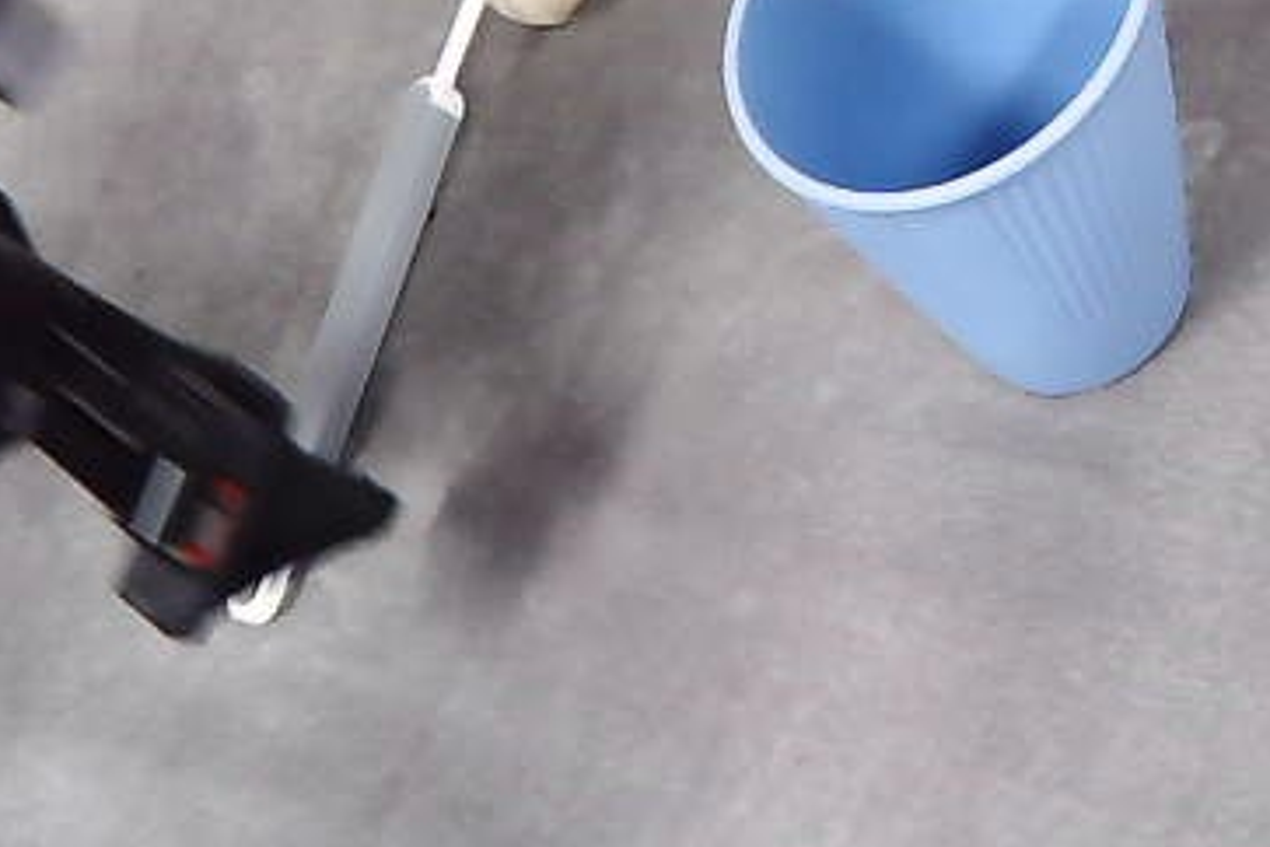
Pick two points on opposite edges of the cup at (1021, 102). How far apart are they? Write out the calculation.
Real size: about 7.9 cm
Endpoints: (747, 144), (1172, 80)
Apparent size = sqrt((1172 - 747)^2 + (144 - 80)^2) = 430 px
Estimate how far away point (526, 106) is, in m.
0.48
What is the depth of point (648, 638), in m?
0.41
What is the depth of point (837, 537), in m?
0.39
